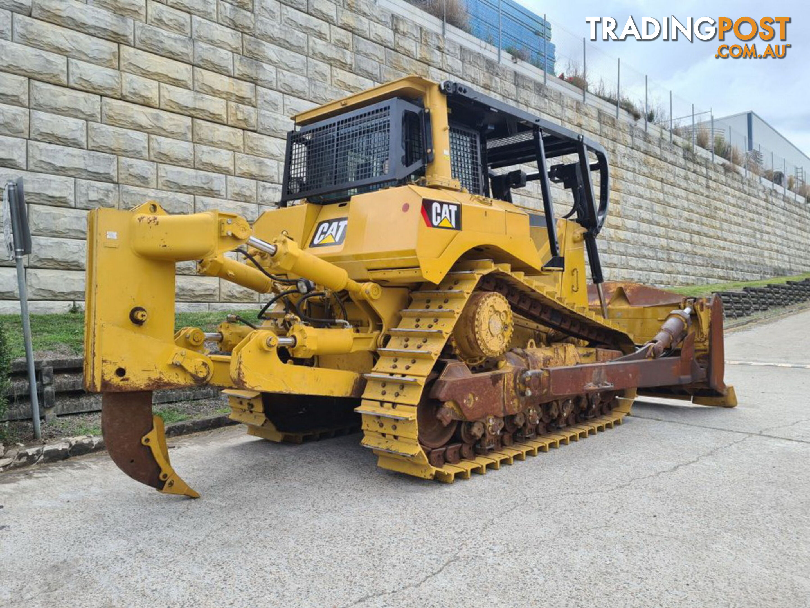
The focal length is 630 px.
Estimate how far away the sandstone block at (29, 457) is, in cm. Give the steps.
Edge pixels: (15, 459), (42, 453)
Real size ≈ 20.8 cm
Apparent size = √((42 − 15)² + (459 − 453)²) = 28 px
Distance = focal length × real size ÷ apparent size = 630 × 20.8 ÷ 28 = 468.0 cm
